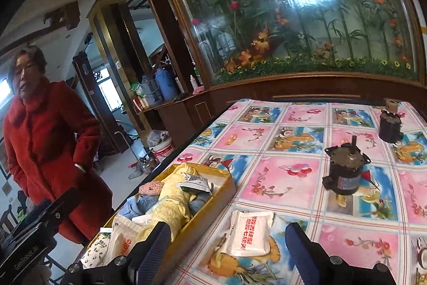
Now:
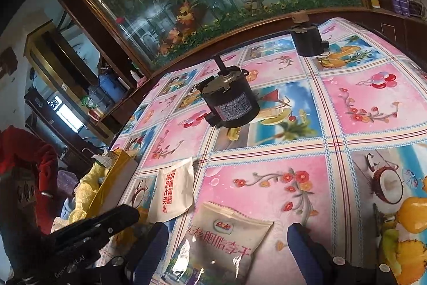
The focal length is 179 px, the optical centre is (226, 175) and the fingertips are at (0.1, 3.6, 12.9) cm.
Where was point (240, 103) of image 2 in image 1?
[356, 180]
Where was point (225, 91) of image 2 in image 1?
[355, 170]
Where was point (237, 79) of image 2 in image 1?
[362, 163]
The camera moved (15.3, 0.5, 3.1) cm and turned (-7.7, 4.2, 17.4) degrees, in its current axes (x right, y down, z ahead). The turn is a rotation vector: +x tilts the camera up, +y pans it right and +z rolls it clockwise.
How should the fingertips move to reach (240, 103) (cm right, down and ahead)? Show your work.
In image 1: (356, 180)
Lens distortion: too large to triangulate
Depth by eye ≈ 19.5 cm
Right of the camera ≈ 1.6 cm
Down from the camera ≈ -8.4 cm
Offset = (right, down, depth) - fingertips = (1.6, -8.4, 19.5) - (0.1, 3.6, 12.9) = (1.5, -12.0, 6.6) cm
Between the fingers? no
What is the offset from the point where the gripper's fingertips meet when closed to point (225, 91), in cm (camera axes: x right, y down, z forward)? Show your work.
In image 1: (355, 170)
Lens distortion: too large to triangulate
Depth by eye ≈ 18.0 cm
Right of the camera ≈ -0.1 cm
Down from the camera ≈ -9.2 cm
Offset = (right, down, depth) - fingertips = (-0.1, -9.2, 18.0) - (0.1, 3.6, 12.9) = (-0.2, -12.8, 5.1) cm
Between the fingers? no
